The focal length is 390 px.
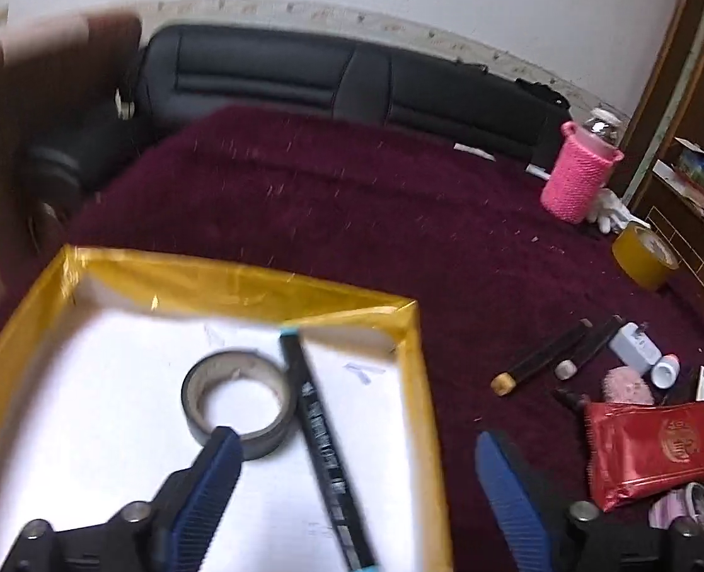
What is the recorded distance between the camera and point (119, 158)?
103.8 centimetres

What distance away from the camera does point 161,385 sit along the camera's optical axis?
18.6cm

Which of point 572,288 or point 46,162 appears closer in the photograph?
point 572,288

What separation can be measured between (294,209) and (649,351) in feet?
1.212

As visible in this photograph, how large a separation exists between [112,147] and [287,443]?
123.0 centimetres

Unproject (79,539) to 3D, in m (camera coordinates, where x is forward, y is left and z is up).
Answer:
(0.057, 0.063, -0.055)

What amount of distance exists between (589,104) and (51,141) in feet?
7.147

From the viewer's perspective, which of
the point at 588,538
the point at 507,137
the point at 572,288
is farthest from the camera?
the point at 507,137

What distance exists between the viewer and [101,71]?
1093 mm

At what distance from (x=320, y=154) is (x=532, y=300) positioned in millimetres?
310

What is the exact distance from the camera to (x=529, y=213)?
0.495m

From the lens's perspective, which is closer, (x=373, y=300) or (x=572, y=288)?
(x=373, y=300)

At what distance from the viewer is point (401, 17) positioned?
1.309m

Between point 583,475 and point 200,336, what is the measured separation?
10.27 inches

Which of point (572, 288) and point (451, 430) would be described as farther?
point (572, 288)

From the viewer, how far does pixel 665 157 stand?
106.1 centimetres

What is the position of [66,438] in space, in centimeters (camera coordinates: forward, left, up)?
(14.5, 14.6, -7.2)

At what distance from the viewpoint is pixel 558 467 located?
20.2 cm

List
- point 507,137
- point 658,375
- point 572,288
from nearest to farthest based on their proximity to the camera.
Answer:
point 658,375 → point 572,288 → point 507,137

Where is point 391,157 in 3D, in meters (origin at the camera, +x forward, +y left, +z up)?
(0.520, -0.053, 0.180)

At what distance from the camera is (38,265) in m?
0.229

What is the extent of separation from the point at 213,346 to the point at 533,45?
180.0cm

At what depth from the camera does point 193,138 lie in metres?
0.442
